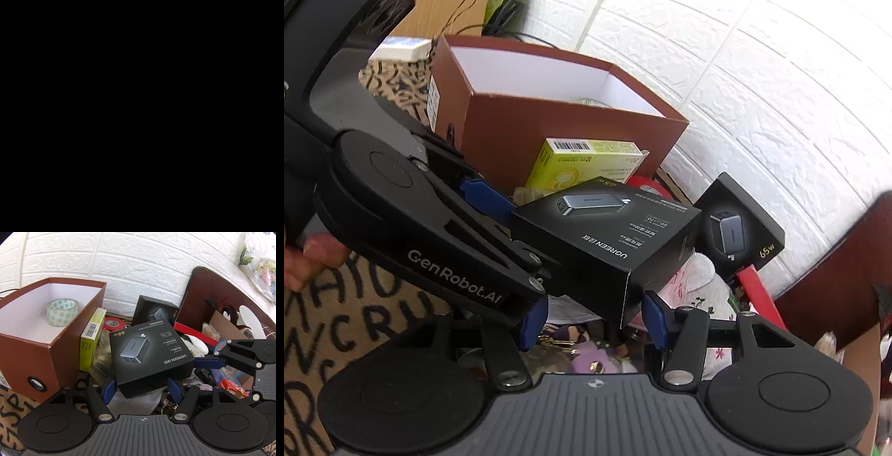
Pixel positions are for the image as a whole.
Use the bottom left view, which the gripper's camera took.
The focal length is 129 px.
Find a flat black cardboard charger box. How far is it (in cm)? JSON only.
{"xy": [150, 352], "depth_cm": 16.1}
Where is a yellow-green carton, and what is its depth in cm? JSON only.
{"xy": [91, 339], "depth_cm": 16.1}
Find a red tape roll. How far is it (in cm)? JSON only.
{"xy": [113, 323], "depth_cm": 32.5}
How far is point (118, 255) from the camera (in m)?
0.315
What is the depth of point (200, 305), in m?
0.422
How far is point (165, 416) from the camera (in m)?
0.061
